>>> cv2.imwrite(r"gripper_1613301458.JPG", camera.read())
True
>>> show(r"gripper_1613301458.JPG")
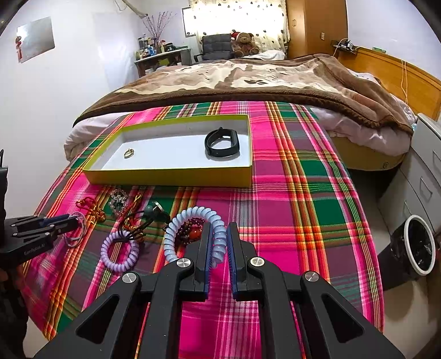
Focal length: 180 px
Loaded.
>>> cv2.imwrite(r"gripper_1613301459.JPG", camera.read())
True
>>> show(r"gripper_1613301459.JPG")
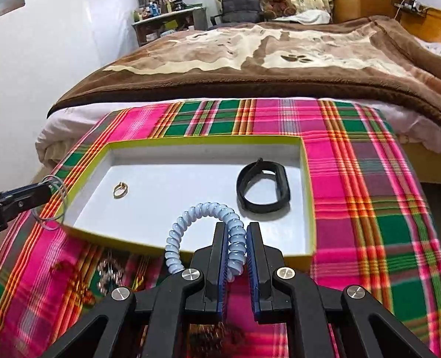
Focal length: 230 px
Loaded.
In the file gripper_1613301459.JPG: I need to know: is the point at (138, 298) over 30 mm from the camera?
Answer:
yes
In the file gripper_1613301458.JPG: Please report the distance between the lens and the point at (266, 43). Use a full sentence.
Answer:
The point at (266, 43) sits 1894 mm from the camera.
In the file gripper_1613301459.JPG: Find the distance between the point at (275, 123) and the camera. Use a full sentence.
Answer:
Measured from the camera, the point at (275, 123) is 332 mm away.
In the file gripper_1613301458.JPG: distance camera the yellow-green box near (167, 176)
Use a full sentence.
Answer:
The yellow-green box near (167, 176) sits 216 mm from the camera.
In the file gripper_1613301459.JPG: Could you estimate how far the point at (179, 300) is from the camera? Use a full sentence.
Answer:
The depth at the point at (179, 300) is 63 mm.
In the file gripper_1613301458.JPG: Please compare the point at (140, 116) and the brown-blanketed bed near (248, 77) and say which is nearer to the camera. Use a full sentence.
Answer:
The point at (140, 116) and the brown-blanketed bed near (248, 77) differ in depth, and the closer of them is the point at (140, 116).
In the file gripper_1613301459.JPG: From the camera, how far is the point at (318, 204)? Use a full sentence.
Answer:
The point at (318, 204) lies at roughly 216 mm from the camera.
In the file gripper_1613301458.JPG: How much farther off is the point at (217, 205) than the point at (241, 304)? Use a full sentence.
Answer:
With the point at (241, 304) set to zero depth, the point at (217, 205) sits at 81 mm.
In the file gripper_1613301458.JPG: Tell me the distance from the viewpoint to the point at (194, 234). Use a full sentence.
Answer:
The point at (194, 234) appears at a camera distance of 163 mm.
